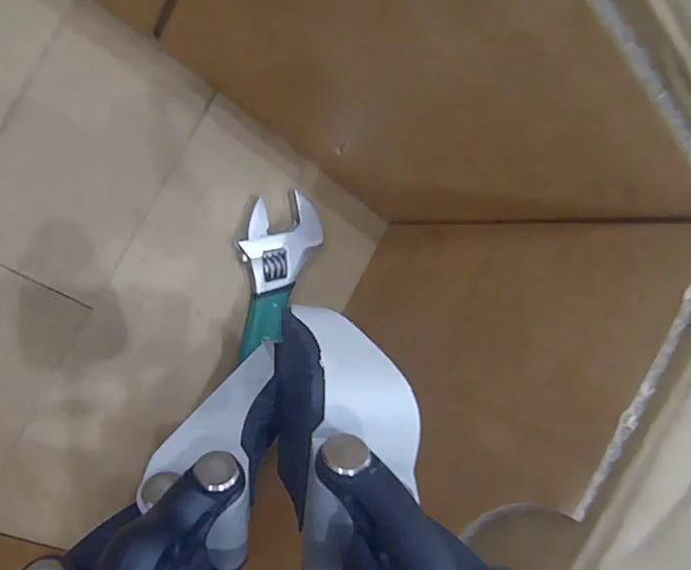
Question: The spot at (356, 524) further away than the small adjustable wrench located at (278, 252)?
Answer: No

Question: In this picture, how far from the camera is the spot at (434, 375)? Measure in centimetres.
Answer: 18.5 cm

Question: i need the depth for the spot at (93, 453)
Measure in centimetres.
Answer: 19.9 cm

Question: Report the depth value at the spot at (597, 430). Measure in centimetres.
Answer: 13.1 cm

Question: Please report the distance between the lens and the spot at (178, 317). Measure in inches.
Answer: 8.4 in

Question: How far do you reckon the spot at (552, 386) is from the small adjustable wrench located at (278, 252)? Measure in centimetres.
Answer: 13.3 cm

